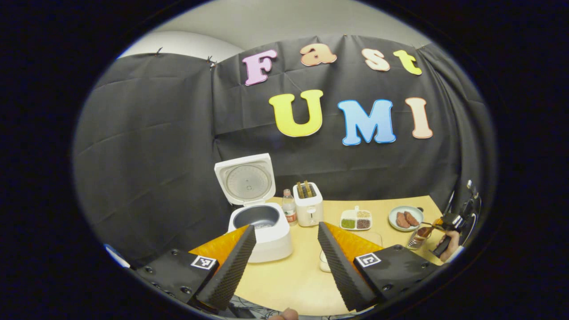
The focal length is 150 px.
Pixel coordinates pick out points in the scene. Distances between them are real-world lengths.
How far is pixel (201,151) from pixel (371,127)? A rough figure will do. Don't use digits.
one hundred twenty-five centimetres
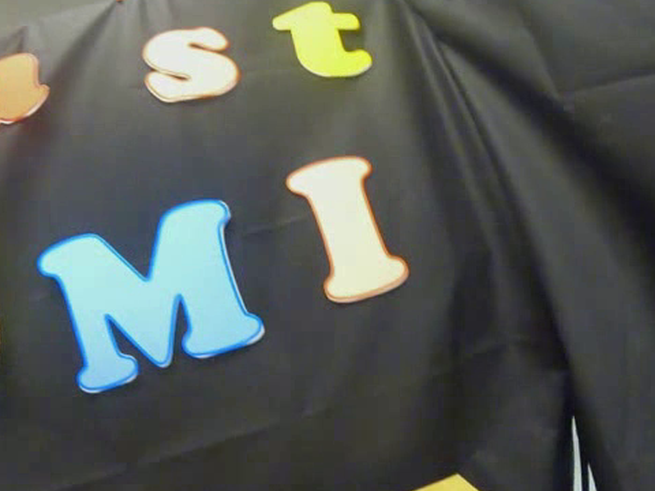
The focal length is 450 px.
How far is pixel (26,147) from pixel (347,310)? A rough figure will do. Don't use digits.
sixty-nine centimetres
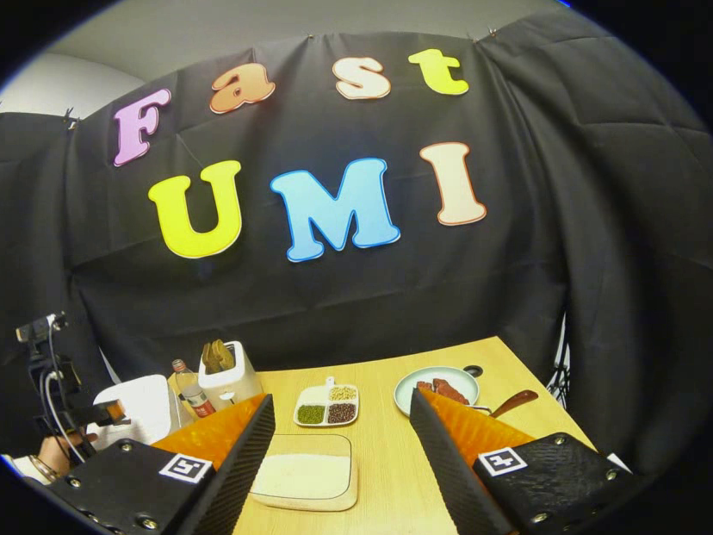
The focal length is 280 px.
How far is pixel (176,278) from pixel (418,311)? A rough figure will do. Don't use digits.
eighty-one centimetres
